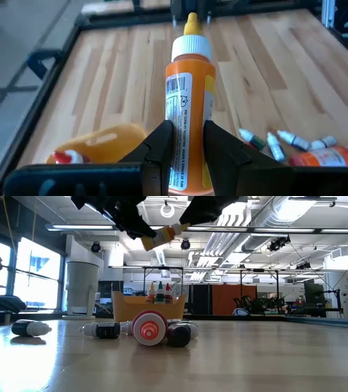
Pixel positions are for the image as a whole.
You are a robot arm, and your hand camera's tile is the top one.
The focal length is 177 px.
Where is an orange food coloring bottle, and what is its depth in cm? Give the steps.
Location: (190, 98)
Opposite edges: (165, 104), (212, 104)
Size in the image = 212 - 165 = 47 px
Actual size ≈ 2.9 cm
Distance = focal length · actual size / size in the image = 177 · 2.9 / 47 = 10.9 cm
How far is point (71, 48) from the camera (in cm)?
52.8
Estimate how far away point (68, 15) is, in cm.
252.6
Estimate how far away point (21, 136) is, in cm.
34.5
